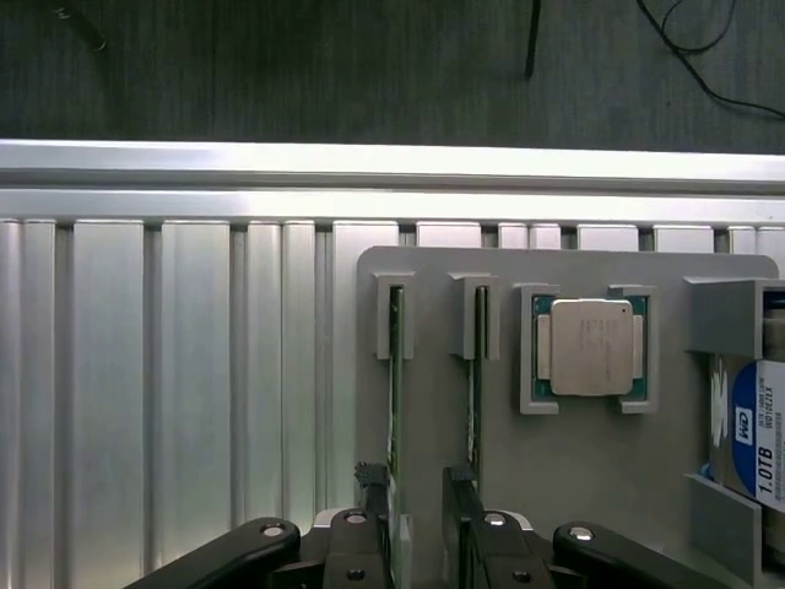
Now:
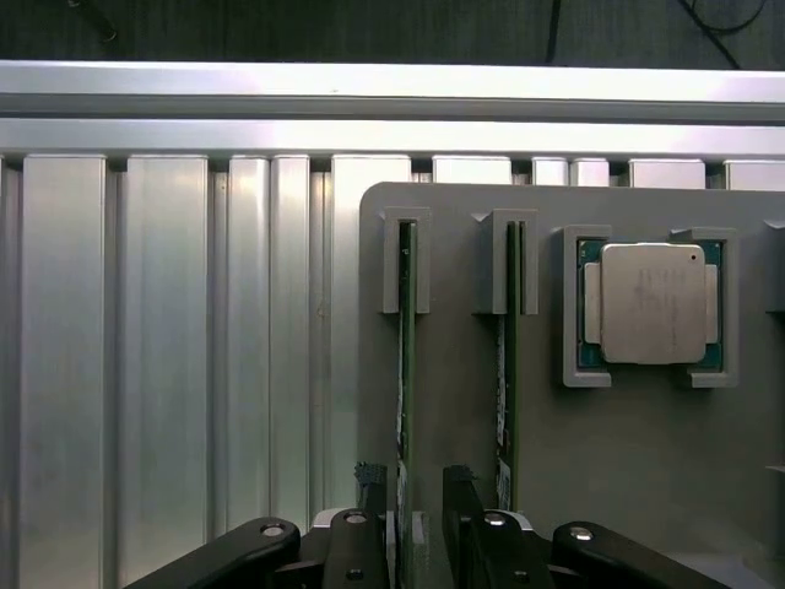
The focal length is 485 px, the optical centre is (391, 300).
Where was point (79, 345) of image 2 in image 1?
[122, 380]
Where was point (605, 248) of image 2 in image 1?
[554, 303]
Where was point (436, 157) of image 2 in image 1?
[419, 223]
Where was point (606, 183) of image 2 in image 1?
[558, 245]
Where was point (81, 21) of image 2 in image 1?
[70, 30]
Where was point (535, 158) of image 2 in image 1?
[500, 224]
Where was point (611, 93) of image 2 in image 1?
[563, 170]
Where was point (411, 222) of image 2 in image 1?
[399, 288]
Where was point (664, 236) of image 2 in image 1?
[603, 290]
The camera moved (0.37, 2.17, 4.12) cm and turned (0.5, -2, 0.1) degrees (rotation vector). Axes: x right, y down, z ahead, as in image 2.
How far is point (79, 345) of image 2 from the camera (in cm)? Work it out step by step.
Same point in image 1: (122, 380)
Lens distortion: small
Corrected for the turn = (122, 380) rotated by (-0.5, 2, -0.1) degrees = (143, 383)
Shift in x = 143 − 79 = 64 px
Pixels from centre = 143 − 391 = -248 px
Depth = (focal length × move right − pixels from centre × move ahead) ÷ shift = (485 × 0.37 − (-248) × 4.12) ÷ 64 = (179.45 − (-1021.76)) ÷ 64 = 1201.21 ÷ 64 = 18.8 cm
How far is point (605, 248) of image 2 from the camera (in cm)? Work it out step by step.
Same point in image 1: (554, 303)
Lens distortion: small
Corrected for the turn = (554, 303) rotated by (-0.5, 2, -0.1) degrees = (573, 307)
Shift in y = 307 − 248 = 59 px
Pixels from centre = 307 − 300 = 7 px
Depth = (focal length × move down − pixels from centre × move ahead) ÷ shift = (485 × 2.17 − 7 × 4.12) ÷ 59 = (1052.45 − 28.84) ÷ 59 = 1023.61 ÷ 59 = 17.3 cm
